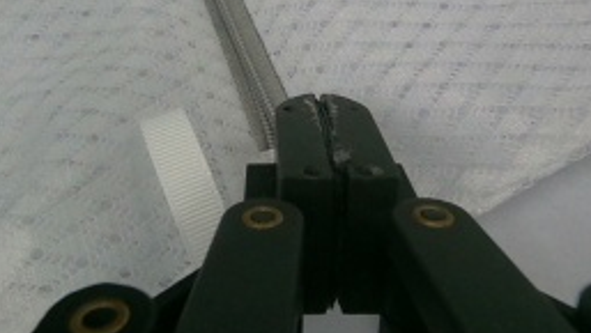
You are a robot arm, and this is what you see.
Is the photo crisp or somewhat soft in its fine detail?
Somewhat soft
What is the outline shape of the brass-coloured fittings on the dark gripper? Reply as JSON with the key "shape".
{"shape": "ring"}
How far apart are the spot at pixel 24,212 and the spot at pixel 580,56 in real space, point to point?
Roughly 12.3 cm.
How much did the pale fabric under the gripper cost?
Can't tell from the photo
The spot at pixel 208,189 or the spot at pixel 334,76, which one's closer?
The spot at pixel 208,189.
